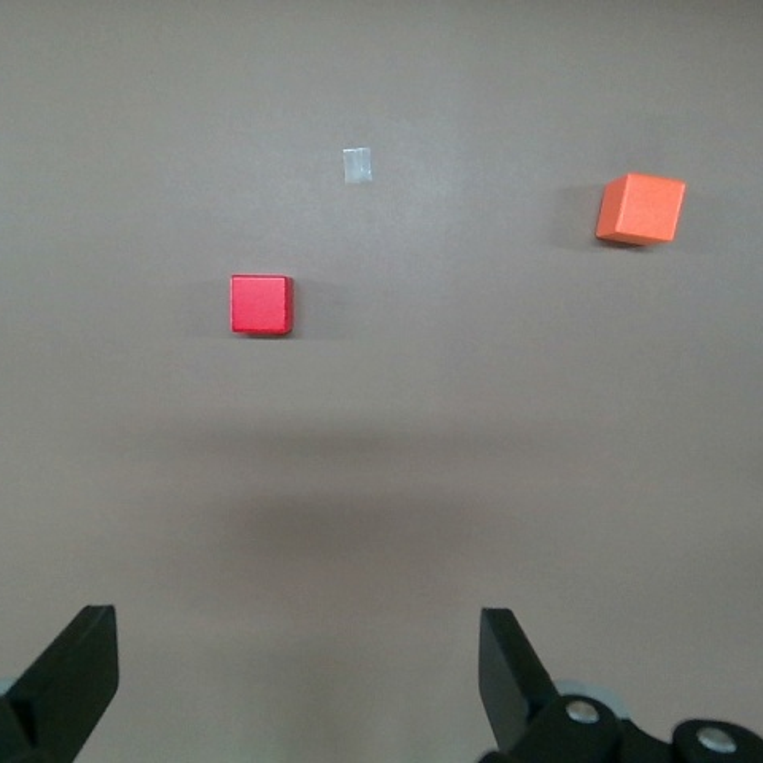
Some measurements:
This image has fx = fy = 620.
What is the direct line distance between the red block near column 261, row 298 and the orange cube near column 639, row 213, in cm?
Around 32.9cm, point to point.
